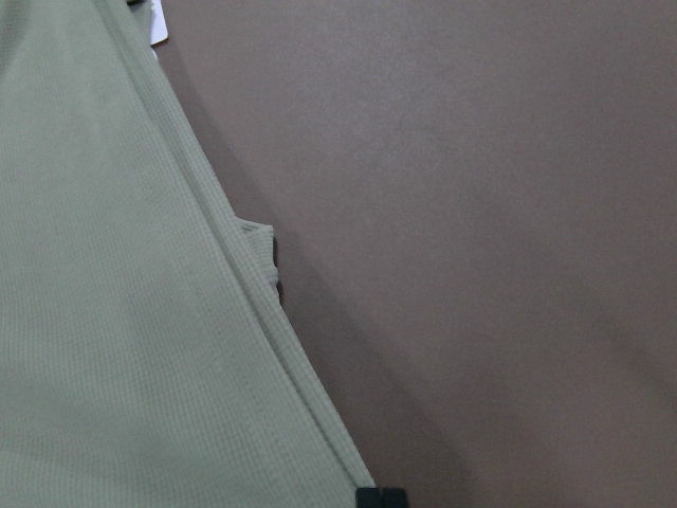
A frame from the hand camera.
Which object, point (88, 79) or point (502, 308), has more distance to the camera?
point (88, 79)
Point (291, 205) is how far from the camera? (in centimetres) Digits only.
21.6
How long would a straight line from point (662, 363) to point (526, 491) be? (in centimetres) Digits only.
6.6
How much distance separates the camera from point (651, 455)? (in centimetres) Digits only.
16.3
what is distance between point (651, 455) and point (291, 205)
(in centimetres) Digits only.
16.3
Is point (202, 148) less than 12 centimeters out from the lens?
no
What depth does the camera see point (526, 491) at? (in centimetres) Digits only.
16.6
